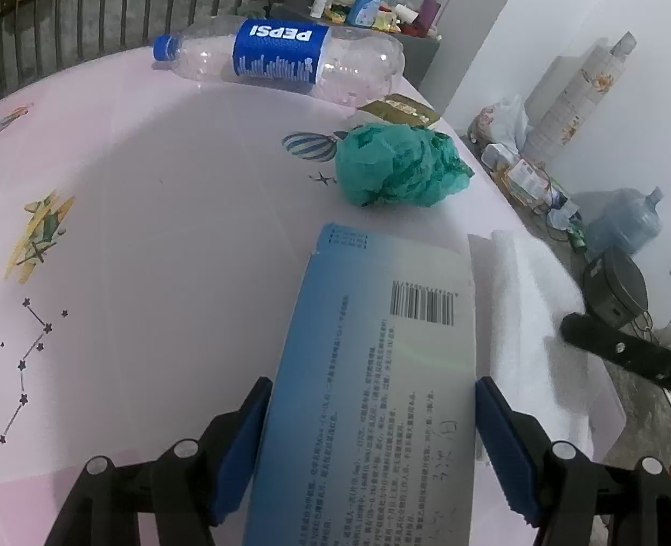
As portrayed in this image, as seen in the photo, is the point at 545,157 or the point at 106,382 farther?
the point at 545,157

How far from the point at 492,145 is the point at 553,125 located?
351mm

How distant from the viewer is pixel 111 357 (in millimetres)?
120

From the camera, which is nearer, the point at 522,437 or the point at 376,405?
the point at 522,437

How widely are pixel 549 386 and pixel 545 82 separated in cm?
179.6

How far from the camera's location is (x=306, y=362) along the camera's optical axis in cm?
10.2

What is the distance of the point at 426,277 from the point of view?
0.13 metres

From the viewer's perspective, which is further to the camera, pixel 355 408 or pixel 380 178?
pixel 380 178

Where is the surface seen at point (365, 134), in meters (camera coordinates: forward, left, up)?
(0.168, -0.015, 0.075)

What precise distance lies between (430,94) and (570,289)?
4.569 ft

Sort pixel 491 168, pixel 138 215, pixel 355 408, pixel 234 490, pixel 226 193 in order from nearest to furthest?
pixel 234 490 < pixel 355 408 < pixel 138 215 < pixel 226 193 < pixel 491 168

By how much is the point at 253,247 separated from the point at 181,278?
1.63 inches

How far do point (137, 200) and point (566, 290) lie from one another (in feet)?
0.91

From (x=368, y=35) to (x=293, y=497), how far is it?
1.047 ft

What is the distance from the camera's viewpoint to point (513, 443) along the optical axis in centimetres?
7.0

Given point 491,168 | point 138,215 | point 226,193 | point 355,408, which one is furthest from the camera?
point 491,168

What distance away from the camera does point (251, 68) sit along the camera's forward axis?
24.6 centimetres

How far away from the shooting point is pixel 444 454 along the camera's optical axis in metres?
0.08

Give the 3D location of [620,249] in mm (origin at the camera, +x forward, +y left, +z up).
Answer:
(945, -1100, 124)

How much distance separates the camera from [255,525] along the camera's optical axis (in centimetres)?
6.8

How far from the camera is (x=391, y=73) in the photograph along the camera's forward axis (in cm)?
25.4

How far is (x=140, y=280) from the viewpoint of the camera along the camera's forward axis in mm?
145

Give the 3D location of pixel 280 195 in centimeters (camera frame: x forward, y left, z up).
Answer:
(19.9, 3.4, 4.7)
